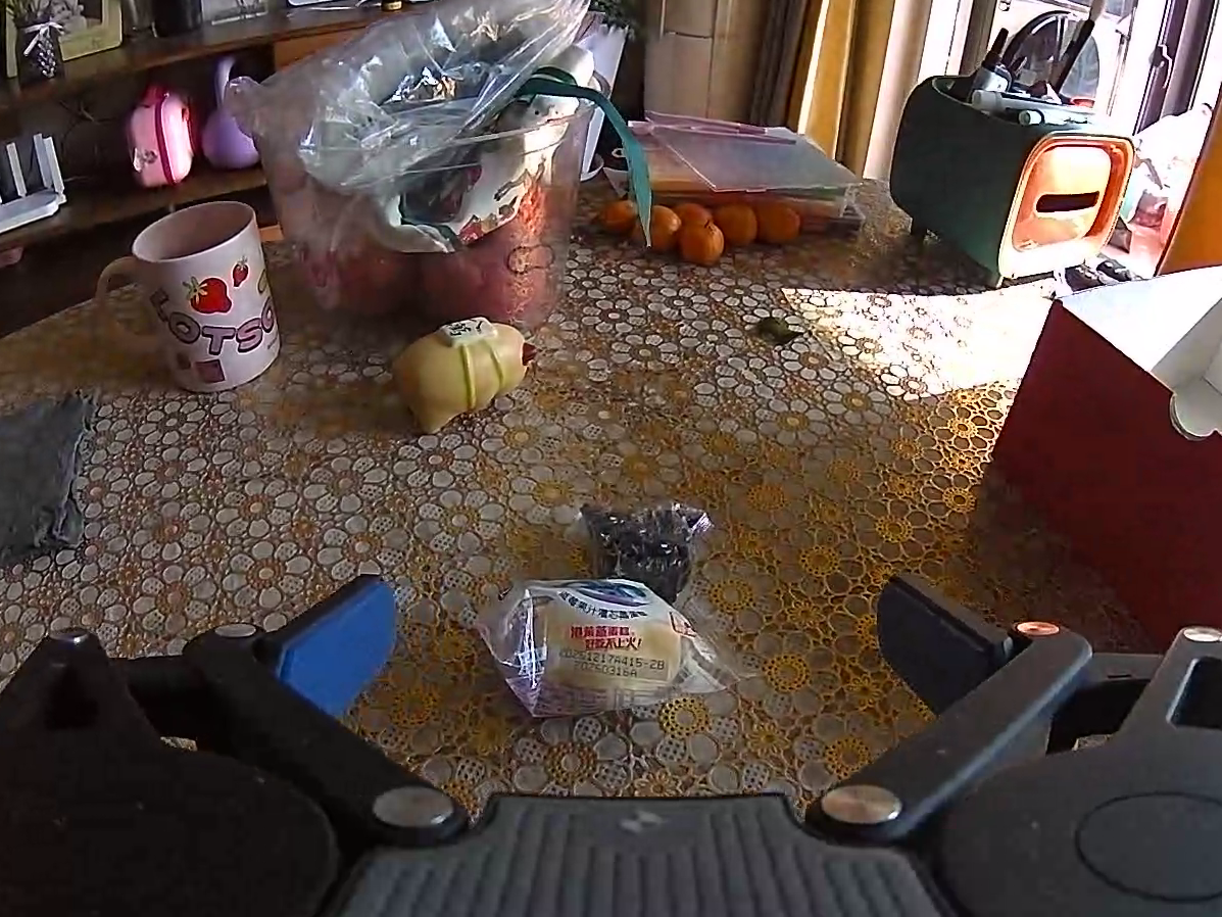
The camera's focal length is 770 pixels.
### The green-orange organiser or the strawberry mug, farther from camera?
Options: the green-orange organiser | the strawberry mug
the green-orange organiser

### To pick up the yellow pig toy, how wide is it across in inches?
2 inches

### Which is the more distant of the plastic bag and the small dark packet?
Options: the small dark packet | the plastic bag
the plastic bag

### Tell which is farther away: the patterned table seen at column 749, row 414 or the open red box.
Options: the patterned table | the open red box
the patterned table

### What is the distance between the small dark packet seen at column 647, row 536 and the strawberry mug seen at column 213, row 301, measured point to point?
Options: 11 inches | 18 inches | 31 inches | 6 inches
11 inches

